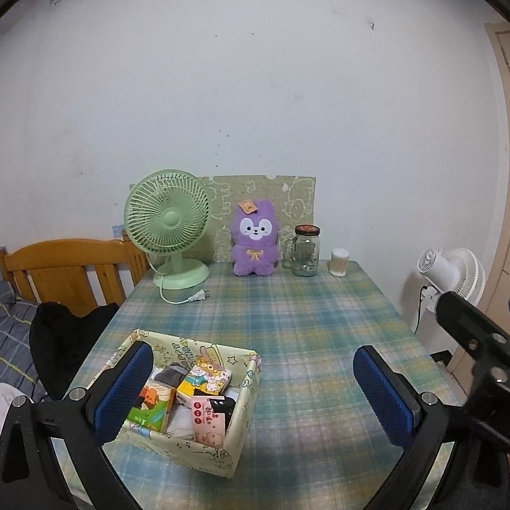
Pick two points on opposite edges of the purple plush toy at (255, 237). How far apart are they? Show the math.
True size ≈ 12.9 cm
Edge pixels: (232, 237), (276, 237)
Size in pixels = 276 - 232 = 44 px
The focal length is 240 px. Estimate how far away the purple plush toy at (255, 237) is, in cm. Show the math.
Distance from the camera = focal length * true size / size in pixels = 240 * 12.9 / 44 = 70.4 cm
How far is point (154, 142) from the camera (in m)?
0.61
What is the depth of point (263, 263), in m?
0.68
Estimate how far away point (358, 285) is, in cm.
63.9
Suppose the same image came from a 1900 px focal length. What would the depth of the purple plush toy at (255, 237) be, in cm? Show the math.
Distance from the camera = focal length * true size / size in pixels = 1900 * 12.9 / 44 = 557.0 cm
